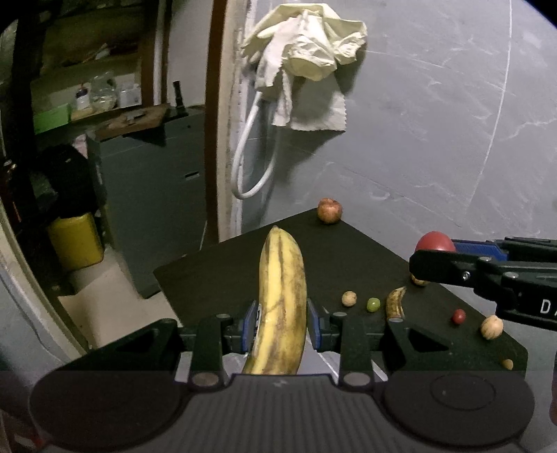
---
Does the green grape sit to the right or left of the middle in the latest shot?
right

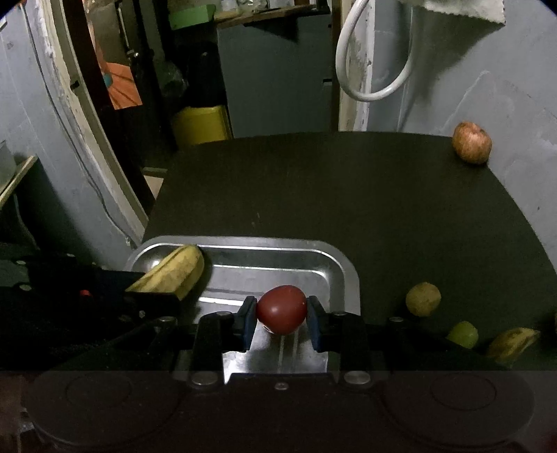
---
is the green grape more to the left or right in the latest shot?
right

